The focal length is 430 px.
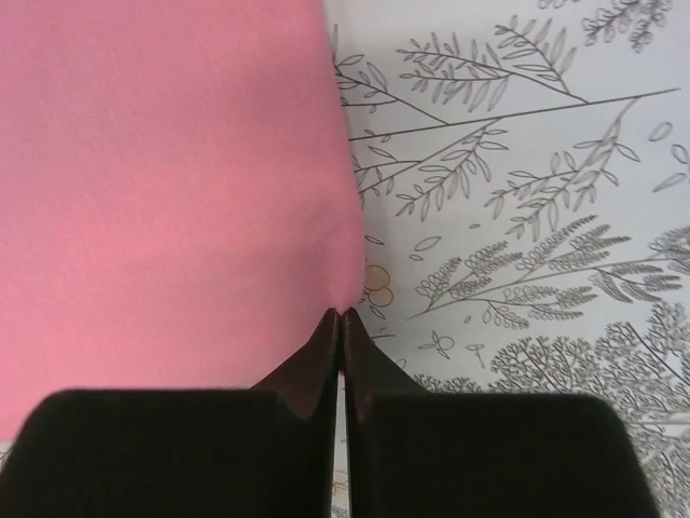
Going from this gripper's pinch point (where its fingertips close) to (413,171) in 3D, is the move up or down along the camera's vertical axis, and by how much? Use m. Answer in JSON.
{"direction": "up", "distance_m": 0.049}

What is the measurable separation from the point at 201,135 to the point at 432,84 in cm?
7.5

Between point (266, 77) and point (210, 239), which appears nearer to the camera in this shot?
point (266, 77)

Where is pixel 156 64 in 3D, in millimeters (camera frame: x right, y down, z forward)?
(-59, -63, 132)

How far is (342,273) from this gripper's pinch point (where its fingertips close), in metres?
0.016

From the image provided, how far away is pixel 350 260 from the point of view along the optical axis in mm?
149

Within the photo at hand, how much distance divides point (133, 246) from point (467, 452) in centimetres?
15.7

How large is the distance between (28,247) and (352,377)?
14.6cm

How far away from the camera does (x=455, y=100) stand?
4.94 inches

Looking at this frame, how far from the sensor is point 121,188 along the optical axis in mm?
149

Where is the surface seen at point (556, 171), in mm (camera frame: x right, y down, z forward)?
(65, -29, 130)

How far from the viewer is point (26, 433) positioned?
0.032m

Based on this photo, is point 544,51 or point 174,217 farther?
point 174,217

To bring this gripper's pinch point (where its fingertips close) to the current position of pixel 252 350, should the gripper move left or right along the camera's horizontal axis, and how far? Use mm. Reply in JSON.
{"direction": "left", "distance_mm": 36}

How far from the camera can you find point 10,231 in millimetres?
158

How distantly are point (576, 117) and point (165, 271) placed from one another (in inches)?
5.89

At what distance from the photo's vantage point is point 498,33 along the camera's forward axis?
0.387 ft

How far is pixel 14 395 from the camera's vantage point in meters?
0.186

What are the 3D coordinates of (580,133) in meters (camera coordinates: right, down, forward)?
(0.070, -0.039, 0.126)

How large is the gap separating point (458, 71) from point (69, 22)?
118 millimetres

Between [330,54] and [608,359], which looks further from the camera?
[608,359]

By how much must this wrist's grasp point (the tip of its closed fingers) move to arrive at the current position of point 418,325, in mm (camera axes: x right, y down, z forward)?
(28, 3, 5)

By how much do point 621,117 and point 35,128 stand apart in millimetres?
189

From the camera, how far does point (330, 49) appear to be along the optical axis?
0.406ft

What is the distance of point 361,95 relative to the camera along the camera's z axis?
5.02 inches
